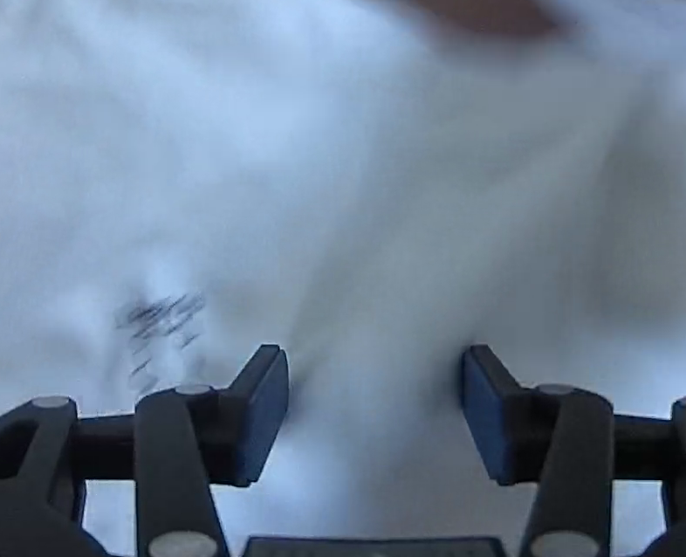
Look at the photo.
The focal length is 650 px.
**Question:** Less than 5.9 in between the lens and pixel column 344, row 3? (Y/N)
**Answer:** N.

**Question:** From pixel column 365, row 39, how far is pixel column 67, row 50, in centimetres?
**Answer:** It's about 12.2 cm.

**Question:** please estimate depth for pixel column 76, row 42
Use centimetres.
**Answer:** Approximately 22.3 cm.

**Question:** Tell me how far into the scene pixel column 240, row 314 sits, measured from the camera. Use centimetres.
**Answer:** Depth: 18.7 cm.

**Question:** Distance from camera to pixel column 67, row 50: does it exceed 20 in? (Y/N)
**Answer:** N.

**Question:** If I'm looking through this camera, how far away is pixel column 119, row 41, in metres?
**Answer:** Pixel column 119, row 41 sits about 0.229 m away.

